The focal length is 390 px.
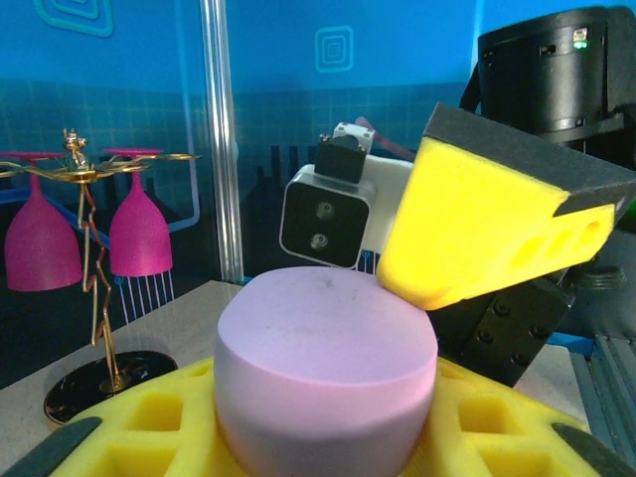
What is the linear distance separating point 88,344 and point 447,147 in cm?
70.2

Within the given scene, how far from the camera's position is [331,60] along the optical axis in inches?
28.11

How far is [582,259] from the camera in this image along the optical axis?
0.332 feet

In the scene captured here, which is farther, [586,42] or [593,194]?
[586,42]

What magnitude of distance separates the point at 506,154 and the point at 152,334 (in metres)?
0.68

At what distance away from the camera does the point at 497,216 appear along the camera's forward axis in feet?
0.26

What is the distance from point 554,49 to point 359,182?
10.5 cm

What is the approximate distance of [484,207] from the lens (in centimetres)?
7.9

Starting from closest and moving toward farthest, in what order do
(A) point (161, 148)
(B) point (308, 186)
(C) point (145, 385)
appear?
(C) point (145, 385)
(B) point (308, 186)
(A) point (161, 148)

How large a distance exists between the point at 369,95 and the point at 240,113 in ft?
0.94

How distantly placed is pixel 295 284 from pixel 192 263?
796 millimetres

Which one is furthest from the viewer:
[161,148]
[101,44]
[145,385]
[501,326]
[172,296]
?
[172,296]

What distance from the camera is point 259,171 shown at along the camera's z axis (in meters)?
0.84

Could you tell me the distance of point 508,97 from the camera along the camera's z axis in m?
0.19

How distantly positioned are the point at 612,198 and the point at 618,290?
0.66 meters

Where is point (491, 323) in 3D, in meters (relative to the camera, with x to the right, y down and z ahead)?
(0.070, 0.034, 0.154)

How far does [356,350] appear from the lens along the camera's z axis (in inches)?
2.45

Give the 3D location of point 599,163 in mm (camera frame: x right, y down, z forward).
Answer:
(69, -18, 94)

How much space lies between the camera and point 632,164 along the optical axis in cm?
19.3

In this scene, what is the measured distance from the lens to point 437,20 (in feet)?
2.04

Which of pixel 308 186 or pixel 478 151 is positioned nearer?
pixel 478 151

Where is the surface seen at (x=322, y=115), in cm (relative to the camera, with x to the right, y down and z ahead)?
(0.9, -23.6, 74.9)

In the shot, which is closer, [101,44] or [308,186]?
[308,186]
